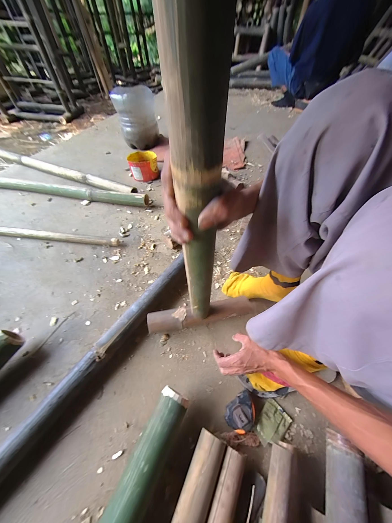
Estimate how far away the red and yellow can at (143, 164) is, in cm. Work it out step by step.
Edge pixels: (129, 166), (158, 166)
True size ≈ 15.9 cm
Apparent size = 158 − 129 = 29 px
Focal length ≈ 180 px
Distance from the camera = focal length × true size ÷ apparent size = 180 × 15.9 ÷ 29 = 98.7 cm
